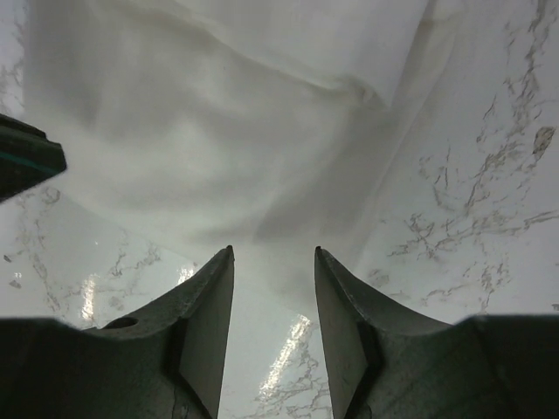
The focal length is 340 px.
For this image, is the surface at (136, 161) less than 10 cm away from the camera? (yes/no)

no

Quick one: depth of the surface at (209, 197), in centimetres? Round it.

Approximately 19 cm.

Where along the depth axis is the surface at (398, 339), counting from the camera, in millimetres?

48 mm.

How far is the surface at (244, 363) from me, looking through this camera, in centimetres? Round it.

Around 26 cm.

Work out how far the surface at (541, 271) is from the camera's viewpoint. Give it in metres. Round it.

Approximately 0.18 m.

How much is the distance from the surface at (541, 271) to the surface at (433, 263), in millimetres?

My estimate is 54 mm.

